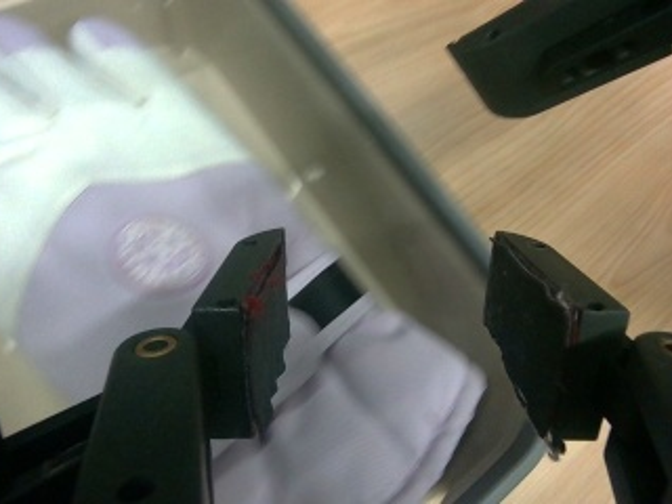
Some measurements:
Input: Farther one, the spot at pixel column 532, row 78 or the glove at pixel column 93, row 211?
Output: The glove at pixel column 93, row 211
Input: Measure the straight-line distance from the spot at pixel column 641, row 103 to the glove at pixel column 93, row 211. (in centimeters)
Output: 33.6 cm
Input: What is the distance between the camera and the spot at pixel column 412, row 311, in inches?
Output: 8.2 in
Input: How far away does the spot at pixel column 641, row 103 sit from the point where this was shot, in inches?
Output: 11.9 in
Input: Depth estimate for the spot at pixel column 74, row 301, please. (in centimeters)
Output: 13.6 cm
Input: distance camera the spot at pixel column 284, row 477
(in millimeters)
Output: 135 mm
